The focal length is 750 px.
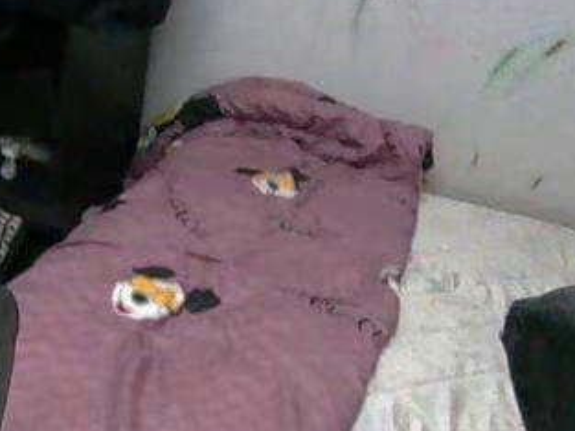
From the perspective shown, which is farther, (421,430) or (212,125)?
(212,125)

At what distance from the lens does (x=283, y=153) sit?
1.367m

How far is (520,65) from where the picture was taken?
4.590 ft

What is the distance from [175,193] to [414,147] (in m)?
0.458

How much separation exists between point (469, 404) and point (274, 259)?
310mm

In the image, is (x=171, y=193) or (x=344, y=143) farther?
(x=344, y=143)

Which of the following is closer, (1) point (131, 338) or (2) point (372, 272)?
(1) point (131, 338)

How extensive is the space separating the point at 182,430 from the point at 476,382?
1.243 ft

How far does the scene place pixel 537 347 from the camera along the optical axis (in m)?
0.099

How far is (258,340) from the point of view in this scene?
79.6 centimetres

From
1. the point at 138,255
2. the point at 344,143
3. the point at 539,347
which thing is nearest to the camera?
the point at 539,347

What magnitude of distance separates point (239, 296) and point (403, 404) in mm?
223

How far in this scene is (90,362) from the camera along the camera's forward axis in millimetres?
702

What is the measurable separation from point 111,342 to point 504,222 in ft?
2.836

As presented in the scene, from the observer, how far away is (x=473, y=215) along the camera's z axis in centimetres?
139.1

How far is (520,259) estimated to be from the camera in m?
1.246

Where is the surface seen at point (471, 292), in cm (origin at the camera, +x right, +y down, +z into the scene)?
(25.4, 11.1, 108.5)

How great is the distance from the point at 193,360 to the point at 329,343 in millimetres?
165

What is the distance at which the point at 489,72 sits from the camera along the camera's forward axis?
1.410 metres

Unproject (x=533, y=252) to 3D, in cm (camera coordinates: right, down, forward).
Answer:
(39.9, 6.4, 128.4)

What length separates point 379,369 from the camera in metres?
0.842

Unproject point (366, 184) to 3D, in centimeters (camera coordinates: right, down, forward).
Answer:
(13.2, -5.0, 132.4)

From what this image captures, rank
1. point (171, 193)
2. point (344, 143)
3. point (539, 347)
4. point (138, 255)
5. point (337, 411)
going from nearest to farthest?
point (539, 347) < point (337, 411) < point (138, 255) < point (171, 193) < point (344, 143)
